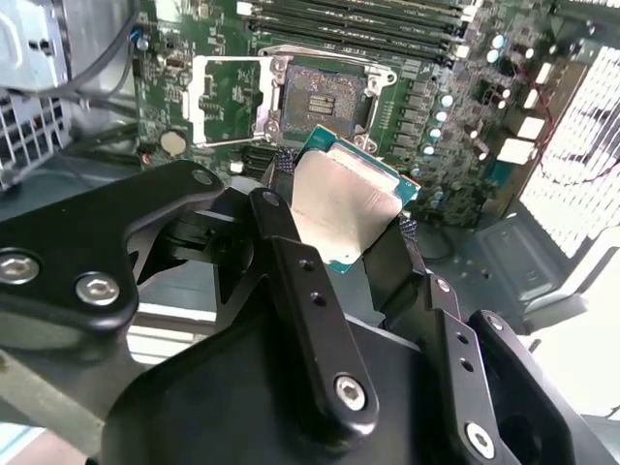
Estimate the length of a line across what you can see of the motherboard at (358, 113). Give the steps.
Physical size ≈ 28.8 cm
Endpoints: (139, 113), (508, 113)
Size in the image = 508 - 139 = 369 px
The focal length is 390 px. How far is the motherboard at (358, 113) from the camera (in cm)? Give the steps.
Distance = focal length * physical size / size in the image = 390 * 28.8 / 369 = 30.4 cm
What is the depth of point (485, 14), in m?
0.26
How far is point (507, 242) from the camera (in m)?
0.28
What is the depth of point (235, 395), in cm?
6.0
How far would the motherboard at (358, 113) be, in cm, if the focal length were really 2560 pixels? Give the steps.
Distance = focal length * physical size / size in the image = 2560 * 28.8 / 369 = 199.8 cm
